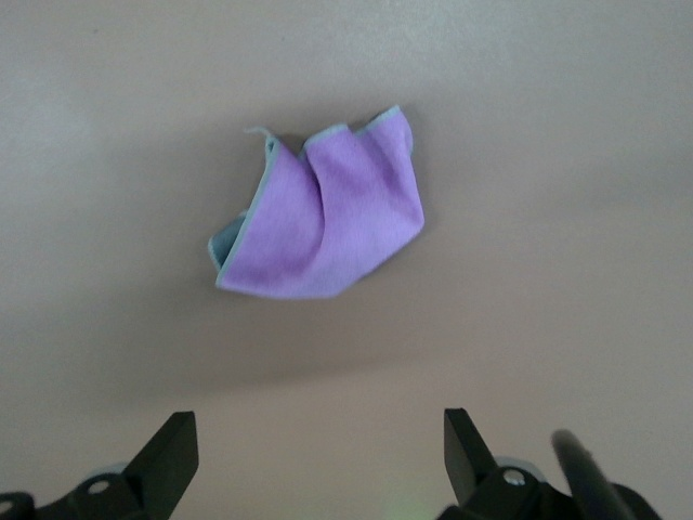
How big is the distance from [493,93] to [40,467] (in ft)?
2.086

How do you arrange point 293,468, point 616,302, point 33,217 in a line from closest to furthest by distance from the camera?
point 33,217
point 616,302
point 293,468

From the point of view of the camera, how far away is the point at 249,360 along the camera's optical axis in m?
0.431

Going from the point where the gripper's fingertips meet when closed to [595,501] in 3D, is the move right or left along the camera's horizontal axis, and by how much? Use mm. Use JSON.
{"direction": "right", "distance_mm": 65}

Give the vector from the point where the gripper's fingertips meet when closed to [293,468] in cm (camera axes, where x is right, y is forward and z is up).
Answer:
(-5.5, 32.9, -18.5)

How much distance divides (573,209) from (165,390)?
0.442m

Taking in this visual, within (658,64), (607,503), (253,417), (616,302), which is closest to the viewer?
(607,503)

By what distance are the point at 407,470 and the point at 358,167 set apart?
36.3cm

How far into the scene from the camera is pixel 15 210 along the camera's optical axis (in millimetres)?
369

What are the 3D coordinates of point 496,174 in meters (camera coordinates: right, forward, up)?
(0.124, 0.351, 0.073)

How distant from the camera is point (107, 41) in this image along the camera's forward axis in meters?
0.314

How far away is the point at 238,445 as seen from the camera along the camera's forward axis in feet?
1.573

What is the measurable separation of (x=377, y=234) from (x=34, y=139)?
0.296 metres

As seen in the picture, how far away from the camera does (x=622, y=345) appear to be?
0.417 meters

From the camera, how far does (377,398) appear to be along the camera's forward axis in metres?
0.448

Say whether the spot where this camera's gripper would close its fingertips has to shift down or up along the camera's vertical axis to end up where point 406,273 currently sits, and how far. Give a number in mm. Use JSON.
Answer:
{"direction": "up", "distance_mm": 49}

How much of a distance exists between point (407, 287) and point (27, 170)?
13.69 inches

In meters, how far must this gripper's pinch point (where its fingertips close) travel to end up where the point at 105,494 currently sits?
0.080

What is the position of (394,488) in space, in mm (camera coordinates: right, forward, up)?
(55, 505, -275)

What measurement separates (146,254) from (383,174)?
0.748 feet

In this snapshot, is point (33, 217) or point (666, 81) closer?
point (666, 81)

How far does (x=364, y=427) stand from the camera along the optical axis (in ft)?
1.528

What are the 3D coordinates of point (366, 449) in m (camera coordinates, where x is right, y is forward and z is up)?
(0.020, 0.479, -0.215)

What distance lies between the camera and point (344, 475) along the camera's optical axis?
19.55 inches

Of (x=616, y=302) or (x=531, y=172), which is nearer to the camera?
(x=531, y=172)

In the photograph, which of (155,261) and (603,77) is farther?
(155,261)

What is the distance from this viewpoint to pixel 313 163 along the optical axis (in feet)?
1.120
